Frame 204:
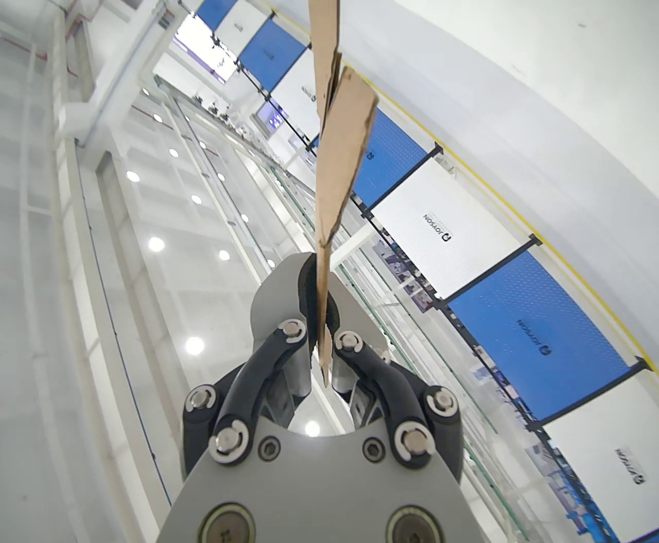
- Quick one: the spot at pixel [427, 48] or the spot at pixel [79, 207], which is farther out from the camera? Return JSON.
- {"value": "spot at pixel [79, 207]"}
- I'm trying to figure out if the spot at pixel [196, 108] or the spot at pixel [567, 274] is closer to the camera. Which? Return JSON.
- {"value": "spot at pixel [567, 274]"}
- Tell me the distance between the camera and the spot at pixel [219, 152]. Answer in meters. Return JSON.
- {"value_m": 6.63}
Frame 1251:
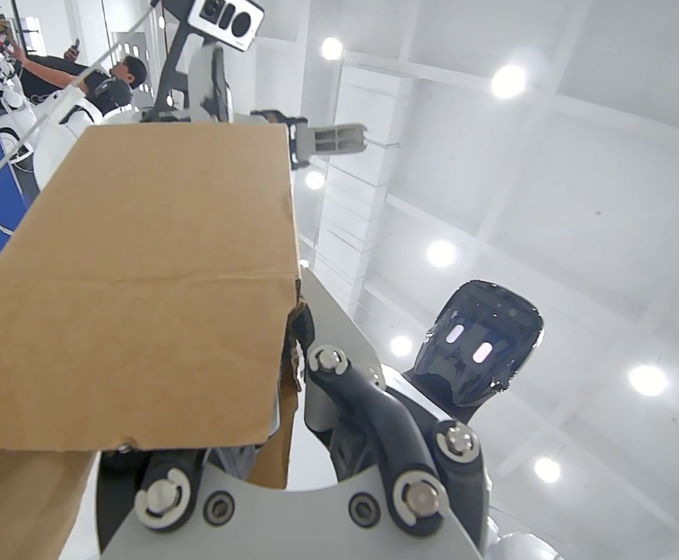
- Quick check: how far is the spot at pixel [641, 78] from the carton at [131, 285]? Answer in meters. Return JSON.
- {"value_m": 5.42}
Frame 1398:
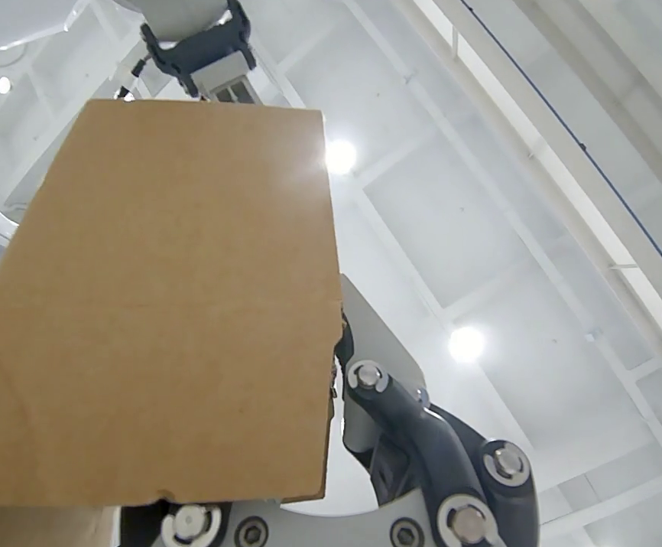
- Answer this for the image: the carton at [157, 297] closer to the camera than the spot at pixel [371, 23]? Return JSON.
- {"value": true}
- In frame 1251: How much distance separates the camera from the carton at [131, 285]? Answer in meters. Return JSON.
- {"value_m": 0.08}
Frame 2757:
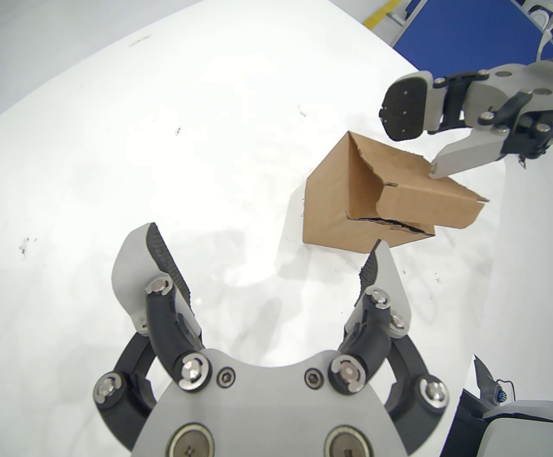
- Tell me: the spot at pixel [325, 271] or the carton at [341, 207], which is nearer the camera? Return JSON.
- {"value": "carton at [341, 207]"}
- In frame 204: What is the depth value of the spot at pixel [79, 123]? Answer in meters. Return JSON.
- {"value_m": 4.74}
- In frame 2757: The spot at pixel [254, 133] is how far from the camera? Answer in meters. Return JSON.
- {"value_m": 0.24}
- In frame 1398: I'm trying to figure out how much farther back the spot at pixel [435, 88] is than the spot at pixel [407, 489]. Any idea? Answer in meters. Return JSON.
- {"value_m": 4.98}
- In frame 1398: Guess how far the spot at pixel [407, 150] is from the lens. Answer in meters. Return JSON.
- {"value_m": 5.18}
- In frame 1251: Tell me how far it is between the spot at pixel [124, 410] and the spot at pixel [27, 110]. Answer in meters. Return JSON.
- {"value_m": 2.28}
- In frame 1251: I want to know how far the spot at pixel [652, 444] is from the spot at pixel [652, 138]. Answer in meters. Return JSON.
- {"value_m": 3.58}
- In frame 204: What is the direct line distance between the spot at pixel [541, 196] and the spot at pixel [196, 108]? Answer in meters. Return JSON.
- {"value_m": 7.23}
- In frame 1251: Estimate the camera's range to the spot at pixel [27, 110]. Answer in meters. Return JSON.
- {"value_m": 1.47}
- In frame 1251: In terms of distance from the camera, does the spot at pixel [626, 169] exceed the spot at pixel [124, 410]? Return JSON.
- {"value": true}
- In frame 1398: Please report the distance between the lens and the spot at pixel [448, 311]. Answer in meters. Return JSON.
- {"value_m": 5.18}
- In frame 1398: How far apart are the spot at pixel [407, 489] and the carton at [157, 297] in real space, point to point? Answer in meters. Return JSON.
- {"value_m": 0.07}
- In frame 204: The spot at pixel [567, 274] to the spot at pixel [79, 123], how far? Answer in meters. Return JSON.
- {"value_m": 8.33}
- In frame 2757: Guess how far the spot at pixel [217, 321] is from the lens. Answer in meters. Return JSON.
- {"value_m": 0.18}
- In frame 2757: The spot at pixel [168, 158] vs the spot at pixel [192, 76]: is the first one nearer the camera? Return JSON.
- {"value": true}
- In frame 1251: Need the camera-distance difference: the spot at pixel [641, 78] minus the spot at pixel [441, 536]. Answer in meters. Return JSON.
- {"value_m": 3.72}
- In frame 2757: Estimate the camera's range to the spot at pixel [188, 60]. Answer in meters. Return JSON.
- {"value_m": 0.25}
